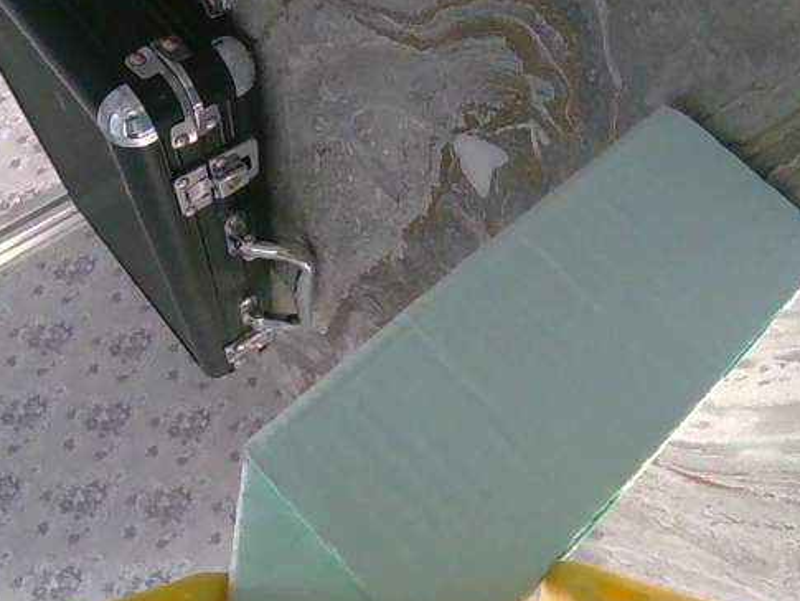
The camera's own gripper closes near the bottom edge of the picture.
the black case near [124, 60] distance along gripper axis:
18.5 centimetres
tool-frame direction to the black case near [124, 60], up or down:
Up
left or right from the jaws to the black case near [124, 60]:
Left
